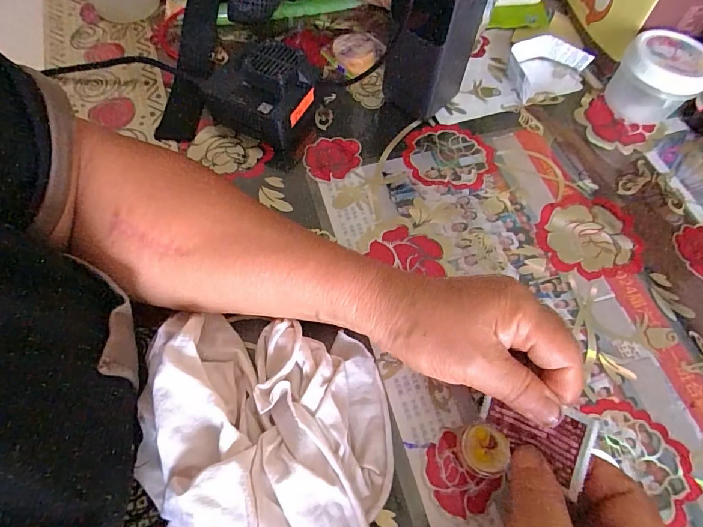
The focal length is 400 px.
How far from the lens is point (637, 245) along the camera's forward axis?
1.000 ft

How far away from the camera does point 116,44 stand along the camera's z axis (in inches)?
15.40

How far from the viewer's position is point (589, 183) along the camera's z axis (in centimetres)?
33.0

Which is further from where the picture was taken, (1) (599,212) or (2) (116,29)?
(2) (116,29)

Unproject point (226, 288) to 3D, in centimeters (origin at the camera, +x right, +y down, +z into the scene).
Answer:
(-7.1, 1.4, 23.0)

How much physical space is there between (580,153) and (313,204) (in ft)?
0.759

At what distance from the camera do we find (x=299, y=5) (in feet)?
1.352

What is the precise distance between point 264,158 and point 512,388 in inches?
9.95

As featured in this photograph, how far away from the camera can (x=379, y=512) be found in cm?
22.3

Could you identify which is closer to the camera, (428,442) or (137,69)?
(428,442)

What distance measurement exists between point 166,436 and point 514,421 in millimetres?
179

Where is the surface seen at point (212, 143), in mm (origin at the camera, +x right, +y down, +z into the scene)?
(-118, -102, 342)

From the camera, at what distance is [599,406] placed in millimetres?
255

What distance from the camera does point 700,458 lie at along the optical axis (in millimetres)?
240

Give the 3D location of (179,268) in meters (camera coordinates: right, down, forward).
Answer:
(-0.097, 0.003, 0.228)

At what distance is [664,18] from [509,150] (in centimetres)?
16.6

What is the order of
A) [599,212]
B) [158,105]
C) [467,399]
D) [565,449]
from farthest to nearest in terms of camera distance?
1. [158,105]
2. [599,212]
3. [467,399]
4. [565,449]

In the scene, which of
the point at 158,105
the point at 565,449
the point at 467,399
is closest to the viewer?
the point at 565,449

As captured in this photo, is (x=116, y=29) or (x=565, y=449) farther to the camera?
(x=116, y=29)

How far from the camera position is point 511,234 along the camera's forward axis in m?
0.308

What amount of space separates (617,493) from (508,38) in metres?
0.408

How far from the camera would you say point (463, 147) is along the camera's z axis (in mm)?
346

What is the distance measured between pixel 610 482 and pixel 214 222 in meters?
0.236
